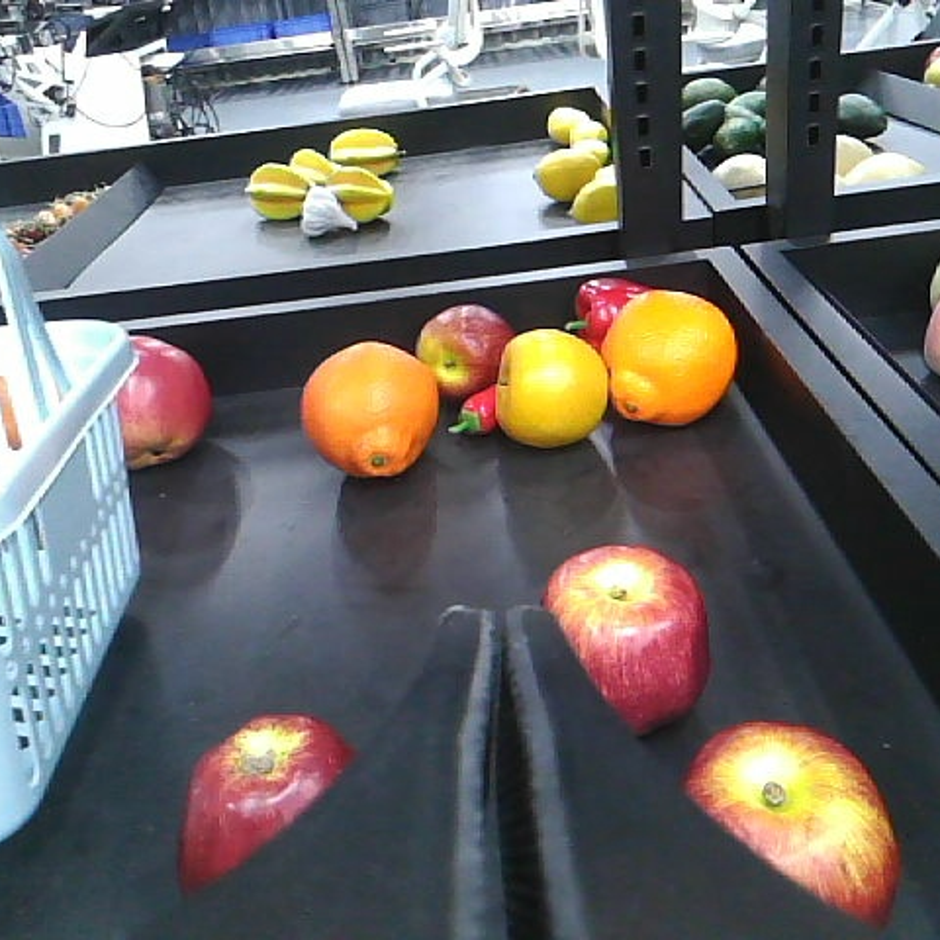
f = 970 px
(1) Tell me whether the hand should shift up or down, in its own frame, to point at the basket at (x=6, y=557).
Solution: Go down.
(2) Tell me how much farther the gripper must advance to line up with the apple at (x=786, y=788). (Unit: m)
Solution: 0.150 m in the pointing direction.
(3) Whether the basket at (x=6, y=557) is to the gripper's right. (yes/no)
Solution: No.
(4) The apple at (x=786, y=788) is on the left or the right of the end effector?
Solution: Right, no doubt.
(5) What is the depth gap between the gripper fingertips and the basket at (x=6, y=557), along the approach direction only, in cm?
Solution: The basket at (x=6, y=557): 23.0 cm.
